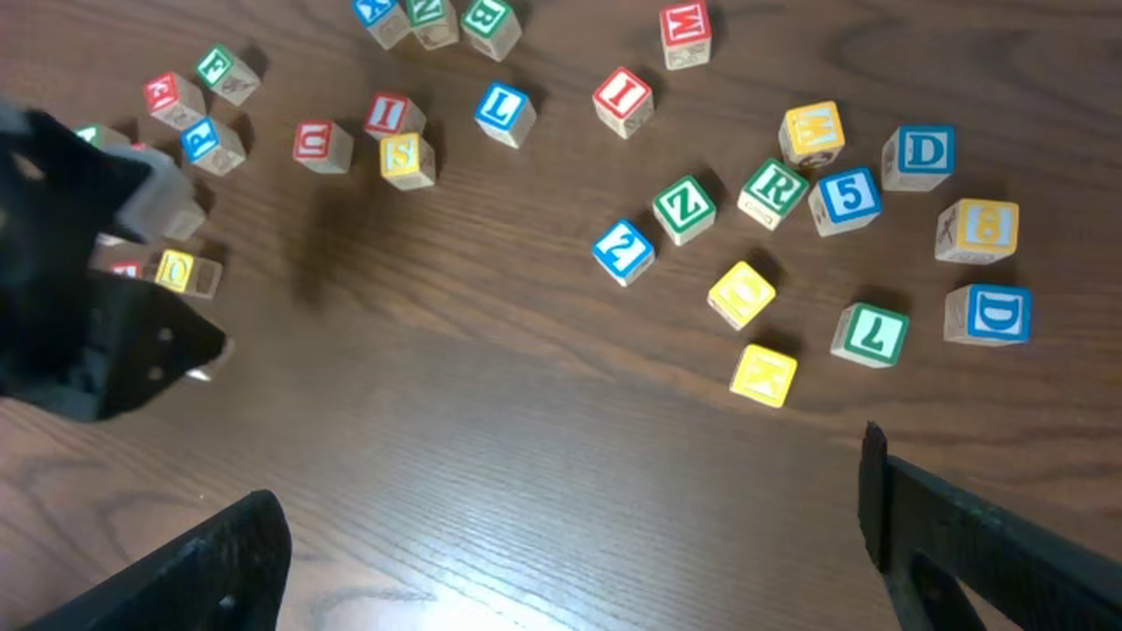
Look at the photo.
If the robot picked up the yellow cube seen at (765, 370), it would carry it to the block seen at (975, 235) by moving it to the right in the frame.
Toward the yellow cube seen at (765, 370), the block seen at (975, 235) must move in the image in this vertical direction: down.
